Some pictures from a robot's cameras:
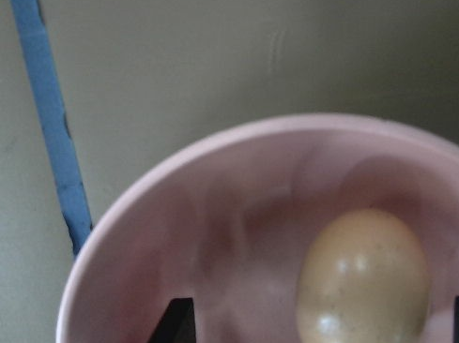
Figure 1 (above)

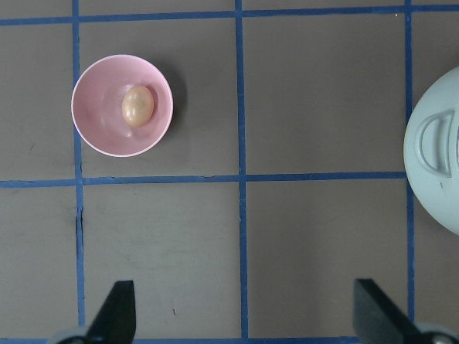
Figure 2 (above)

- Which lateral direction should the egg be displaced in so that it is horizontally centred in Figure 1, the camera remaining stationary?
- Left
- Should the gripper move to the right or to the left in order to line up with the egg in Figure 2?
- Left
